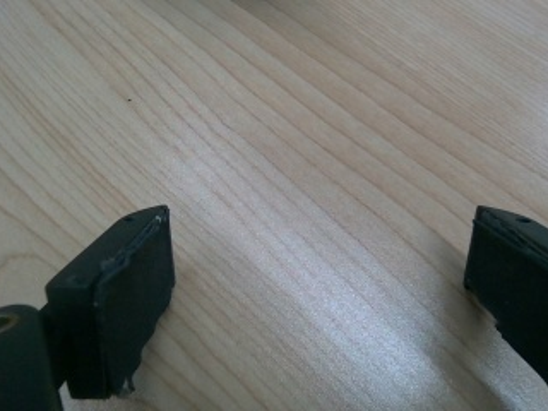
the spot at (293, 223) z distance from camera:
11.1 cm
the spot at (214, 288) z-depth:
10.2 cm
viewer distance to the spot at (192, 393):
9.0 cm
